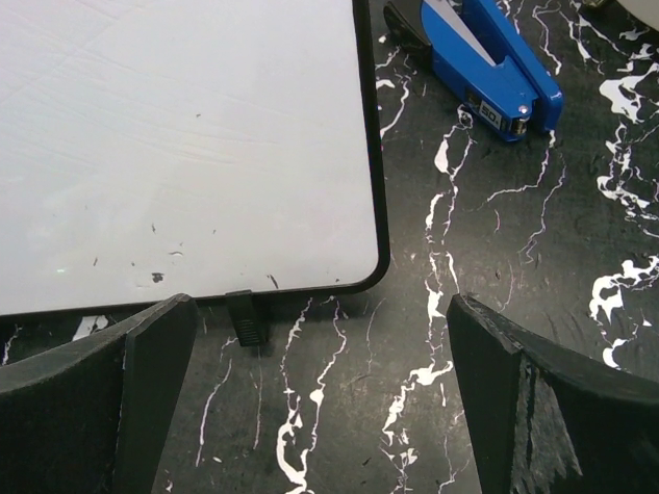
Question: what's the real distance the point at (64, 100) to the point at (460, 256)
Use mm.
Answer: approx. 207 millimetres

Question: Which lies at a shorter distance from the camera: the point at (473, 148) or the point at (138, 308)?
Answer: the point at (138, 308)

Question: The point at (648, 325) farther than the point at (64, 100) by in mm?
Answer: approx. 38 millimetres

Question: Which of the point at (633, 378) and the point at (460, 256) is the camera farther from?
Answer: the point at (460, 256)

Question: Next, the distance between the point at (648, 325) and the point at (473, 148). Use mm.
Answer: approx. 142 millimetres

Question: please estimate depth for the point at (509, 57)
Use mm.
Answer: approx. 285 millimetres

